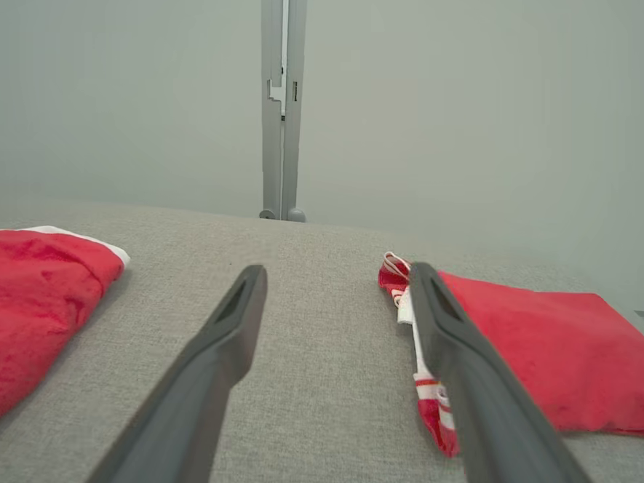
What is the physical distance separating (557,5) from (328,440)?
0.75 m

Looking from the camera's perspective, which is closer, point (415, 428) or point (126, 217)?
point (415, 428)

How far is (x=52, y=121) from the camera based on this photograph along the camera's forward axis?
28.83 inches

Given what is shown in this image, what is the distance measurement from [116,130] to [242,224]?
1.574 ft

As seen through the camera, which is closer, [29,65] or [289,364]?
[289,364]

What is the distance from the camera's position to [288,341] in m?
0.27

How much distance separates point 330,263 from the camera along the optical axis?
1.219 feet

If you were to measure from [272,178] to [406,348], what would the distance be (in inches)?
22.16

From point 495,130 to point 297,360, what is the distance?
63.1 cm

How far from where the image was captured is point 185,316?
0.28 meters

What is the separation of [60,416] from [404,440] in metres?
0.20

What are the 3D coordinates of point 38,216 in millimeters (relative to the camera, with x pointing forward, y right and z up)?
(419, -333, 30)

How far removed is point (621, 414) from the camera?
0.718 feet

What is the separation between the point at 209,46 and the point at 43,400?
2.061ft

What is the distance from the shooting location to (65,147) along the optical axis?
756mm

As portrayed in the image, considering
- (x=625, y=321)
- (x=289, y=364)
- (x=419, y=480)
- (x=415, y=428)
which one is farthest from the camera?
(x=625, y=321)

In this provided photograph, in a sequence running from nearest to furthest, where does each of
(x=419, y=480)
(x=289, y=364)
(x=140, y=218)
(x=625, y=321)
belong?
(x=419, y=480) < (x=289, y=364) < (x=625, y=321) < (x=140, y=218)

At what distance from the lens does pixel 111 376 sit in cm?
22.9

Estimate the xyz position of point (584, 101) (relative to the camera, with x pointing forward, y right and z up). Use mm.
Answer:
(650, 483, 258)

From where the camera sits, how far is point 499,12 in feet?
1.96

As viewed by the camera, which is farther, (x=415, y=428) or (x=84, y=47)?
(x=84, y=47)

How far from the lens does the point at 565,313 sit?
0.927 ft

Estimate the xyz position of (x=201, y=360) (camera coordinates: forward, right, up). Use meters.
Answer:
(0.071, -0.024, -0.024)
